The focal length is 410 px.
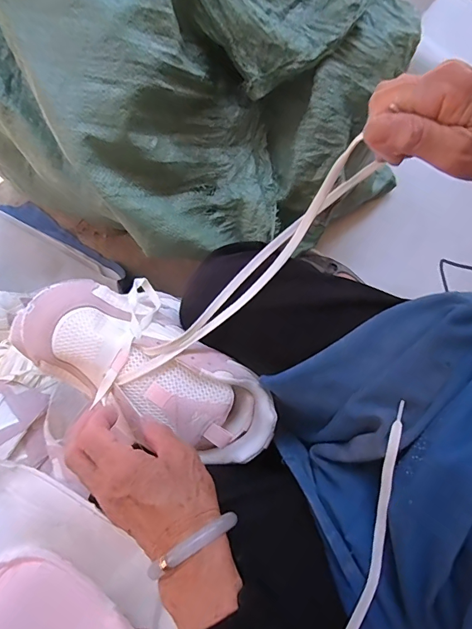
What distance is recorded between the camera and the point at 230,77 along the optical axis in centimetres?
55.9

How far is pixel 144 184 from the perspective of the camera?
1.650ft

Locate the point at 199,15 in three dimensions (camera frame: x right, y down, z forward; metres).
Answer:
(-0.044, -0.360, 0.502)

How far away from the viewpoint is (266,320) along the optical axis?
1.239 feet

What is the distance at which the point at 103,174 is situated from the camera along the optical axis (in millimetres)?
452

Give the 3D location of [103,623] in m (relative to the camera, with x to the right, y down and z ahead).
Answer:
(-0.096, 0.224, 0.295)

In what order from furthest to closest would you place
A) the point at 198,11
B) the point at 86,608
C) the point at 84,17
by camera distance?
the point at 198,11 → the point at 84,17 → the point at 86,608

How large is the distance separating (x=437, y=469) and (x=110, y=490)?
0.743 feet

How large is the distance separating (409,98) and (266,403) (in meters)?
0.271

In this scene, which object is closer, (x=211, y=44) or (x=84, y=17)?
(x=84, y=17)

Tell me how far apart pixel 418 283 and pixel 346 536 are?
0.666m

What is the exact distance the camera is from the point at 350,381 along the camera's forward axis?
363mm

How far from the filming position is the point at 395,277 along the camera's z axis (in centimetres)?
89.3

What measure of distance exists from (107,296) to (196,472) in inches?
7.35

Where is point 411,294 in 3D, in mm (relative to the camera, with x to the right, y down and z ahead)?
(382, -43, 890)

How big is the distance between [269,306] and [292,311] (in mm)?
21

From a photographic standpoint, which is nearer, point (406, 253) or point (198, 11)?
point (198, 11)

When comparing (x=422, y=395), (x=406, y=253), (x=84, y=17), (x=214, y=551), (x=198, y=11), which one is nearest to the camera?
(x=214, y=551)

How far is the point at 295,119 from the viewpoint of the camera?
24.06 inches

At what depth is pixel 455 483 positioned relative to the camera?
0.278 m

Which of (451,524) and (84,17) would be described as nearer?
(451,524)

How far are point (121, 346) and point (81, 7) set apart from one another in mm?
343

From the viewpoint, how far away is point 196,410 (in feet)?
1.169
